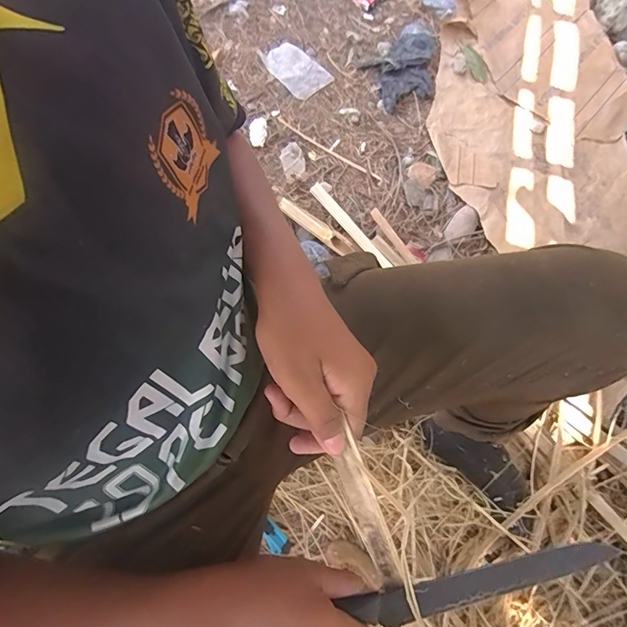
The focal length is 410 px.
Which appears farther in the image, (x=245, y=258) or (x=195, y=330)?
(x=245, y=258)

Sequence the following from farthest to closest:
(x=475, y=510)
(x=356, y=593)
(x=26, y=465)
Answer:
(x=475, y=510), (x=356, y=593), (x=26, y=465)

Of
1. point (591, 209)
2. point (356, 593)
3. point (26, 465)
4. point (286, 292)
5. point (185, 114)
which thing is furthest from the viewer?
point (591, 209)

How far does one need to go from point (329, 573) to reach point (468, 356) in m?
0.21

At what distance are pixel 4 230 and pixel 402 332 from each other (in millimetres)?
305

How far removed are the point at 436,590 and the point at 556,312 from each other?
241mm

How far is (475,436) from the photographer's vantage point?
631 mm

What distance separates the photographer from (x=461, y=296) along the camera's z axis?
1.228 feet

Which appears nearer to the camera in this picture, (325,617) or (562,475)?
(325,617)

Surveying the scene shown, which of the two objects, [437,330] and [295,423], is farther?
[437,330]

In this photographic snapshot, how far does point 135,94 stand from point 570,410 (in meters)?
0.86

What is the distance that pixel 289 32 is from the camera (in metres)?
1.06

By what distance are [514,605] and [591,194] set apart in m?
0.90

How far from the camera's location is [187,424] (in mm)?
304

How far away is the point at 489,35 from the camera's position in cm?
116.3

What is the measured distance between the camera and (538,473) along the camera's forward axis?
2.402 feet

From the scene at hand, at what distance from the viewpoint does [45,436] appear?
216 mm

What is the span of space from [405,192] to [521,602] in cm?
78.9

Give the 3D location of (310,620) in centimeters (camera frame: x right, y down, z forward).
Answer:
(-0.2, 22.1, 29.8)

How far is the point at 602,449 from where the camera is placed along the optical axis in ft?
2.34

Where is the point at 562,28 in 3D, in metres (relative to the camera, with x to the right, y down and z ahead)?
(0.699, -0.798, 1.161)

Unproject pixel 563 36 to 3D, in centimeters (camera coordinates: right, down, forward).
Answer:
(69.2, -76.7, 114.8)

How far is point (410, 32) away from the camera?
1121mm
